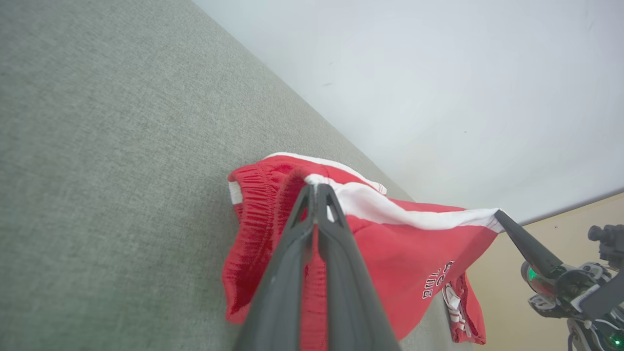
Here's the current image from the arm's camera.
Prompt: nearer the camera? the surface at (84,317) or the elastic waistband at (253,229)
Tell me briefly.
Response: That's the surface at (84,317).

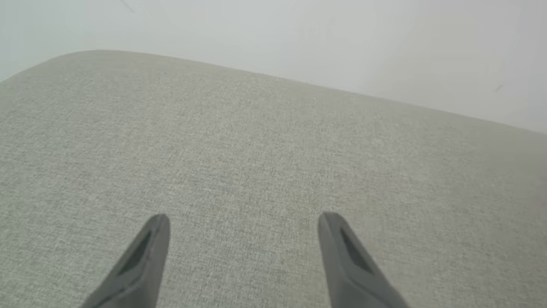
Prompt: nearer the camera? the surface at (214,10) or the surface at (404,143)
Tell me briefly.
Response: That's the surface at (404,143).

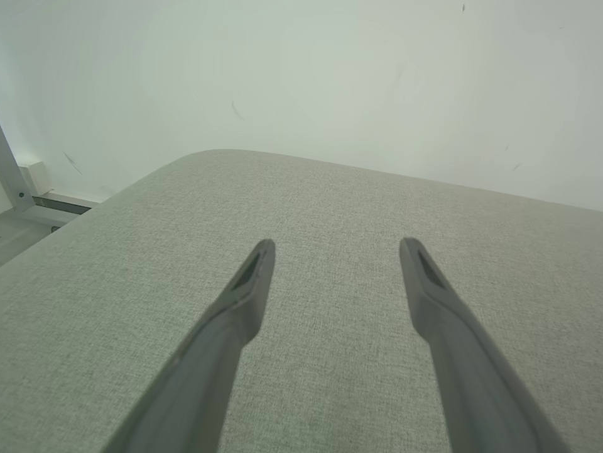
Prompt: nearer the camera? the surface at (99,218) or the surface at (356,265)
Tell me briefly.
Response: That's the surface at (356,265).

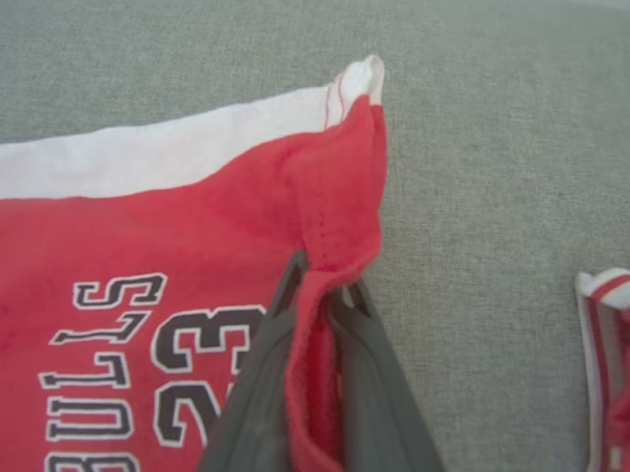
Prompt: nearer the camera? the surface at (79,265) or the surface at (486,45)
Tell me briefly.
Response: That's the surface at (79,265).

